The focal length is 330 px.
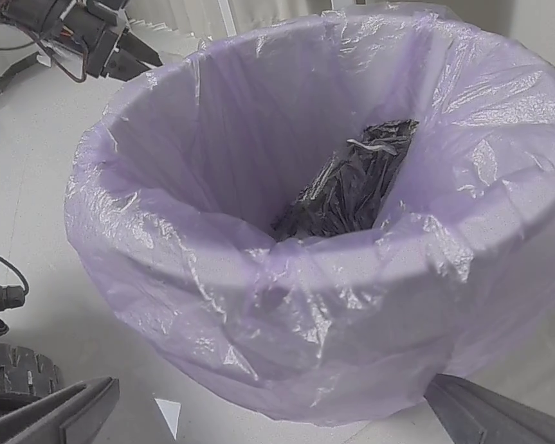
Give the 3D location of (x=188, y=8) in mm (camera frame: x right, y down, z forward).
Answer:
(-340, -828, 1126)

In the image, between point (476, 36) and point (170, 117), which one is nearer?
point (476, 36)

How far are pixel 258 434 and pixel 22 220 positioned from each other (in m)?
0.604

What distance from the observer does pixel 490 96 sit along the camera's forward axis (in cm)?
13.9

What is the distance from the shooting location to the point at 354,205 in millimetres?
251

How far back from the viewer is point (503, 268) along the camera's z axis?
74 mm

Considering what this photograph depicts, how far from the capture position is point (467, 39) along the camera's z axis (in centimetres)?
16.3

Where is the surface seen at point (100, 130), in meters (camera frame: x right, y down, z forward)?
(-0.089, -0.046, 0.152)

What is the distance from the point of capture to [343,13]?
0.216 metres

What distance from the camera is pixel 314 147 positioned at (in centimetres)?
26.5

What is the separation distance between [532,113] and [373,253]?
100mm

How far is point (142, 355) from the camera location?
325mm

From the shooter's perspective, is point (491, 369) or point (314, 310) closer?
point (314, 310)

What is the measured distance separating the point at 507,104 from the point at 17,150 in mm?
1156

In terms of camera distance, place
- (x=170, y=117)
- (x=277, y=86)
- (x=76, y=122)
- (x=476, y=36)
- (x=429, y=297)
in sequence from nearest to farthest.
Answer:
(x=429, y=297)
(x=476, y=36)
(x=170, y=117)
(x=277, y=86)
(x=76, y=122)

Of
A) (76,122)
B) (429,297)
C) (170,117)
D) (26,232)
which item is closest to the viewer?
(429,297)

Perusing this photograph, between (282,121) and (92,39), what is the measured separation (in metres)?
0.215

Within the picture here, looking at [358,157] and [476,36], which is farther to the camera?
[358,157]

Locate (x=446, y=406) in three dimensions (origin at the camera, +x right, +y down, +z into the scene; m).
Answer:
(0.048, 0.053, 0.082)

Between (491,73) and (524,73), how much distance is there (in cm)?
2.4

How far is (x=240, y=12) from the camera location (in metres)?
0.823

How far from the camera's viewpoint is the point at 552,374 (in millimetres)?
229
